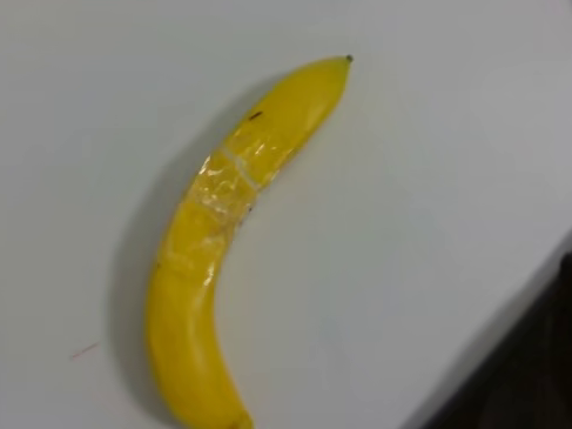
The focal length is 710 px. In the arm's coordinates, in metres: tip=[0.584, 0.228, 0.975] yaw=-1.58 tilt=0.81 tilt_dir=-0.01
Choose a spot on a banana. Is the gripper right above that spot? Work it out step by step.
Banana: at (194, 382)
Spot straight below the gripper: (250, 397)
Offset right in the picture ≈ -0.023 m
Offset up in the picture ≈ 0.005 m
Picture right, in the arm's axes = (cos(yaw), sin(yaw)) = (cos(-1.58), sin(-1.58)) = (-0.009, -1.000)
Picture up, in the arm's axes = (-sin(yaw), cos(yaw)) = (1.000, -0.009)
Move = offset right × picture right + offset up × picture up = -0.023 × (-0.009, -1.000) + 0.005 × (1.000, -0.009) = (0.005, 0.023) m
New position = tip + move = (0.584, 0.228) + (0.005, 0.023) = (0.589, 0.251) m
Length of the move = √(0.005² + 0.023²) = 0.024 m
Lined up (within 0.02 m)? 0.024 ≥ 0.02, so no
